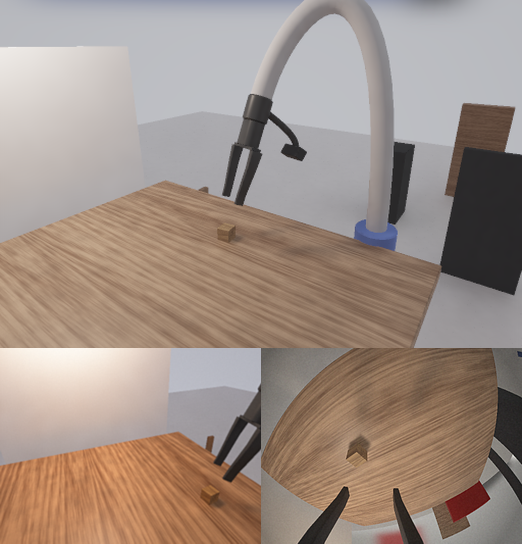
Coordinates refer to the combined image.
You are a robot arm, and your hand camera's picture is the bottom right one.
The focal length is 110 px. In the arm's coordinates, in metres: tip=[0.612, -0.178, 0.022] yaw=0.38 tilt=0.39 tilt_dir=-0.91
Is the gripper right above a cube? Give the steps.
Cube: pixel (357, 455)
Where the gripper would land: (369, 448)
Error right in the picture ≈ -0.022 m
Error up in the picture ≈ 0.008 m (measured in the arm's xy plane; from this camera angle, the point appears below the landing spot)
Picture right, in the arm's axes = (cos(yaw), sin(yaw)) = (cos(0.38), sin(0.38)) = (0.929, 0.371)
Picture up, in the arm's axes = (-sin(yaw), cos(yaw)) = (-0.371, 0.929)
Move = error right · picture right + error up · picture up = -0.022 · (0.929, 0.371) + 0.008 · (-0.371, 0.929) = (-0.023, -0.001) m
Goal = tip + move = (0.612, -0.178) + (-0.023, -0.001) = (0.589, -0.179) m
Length of the move = √((-0.023)² + (-0.001)²) = 0.023 m
Lined up (within 0.02 m)? 0.023 ≥ 0.02, so no
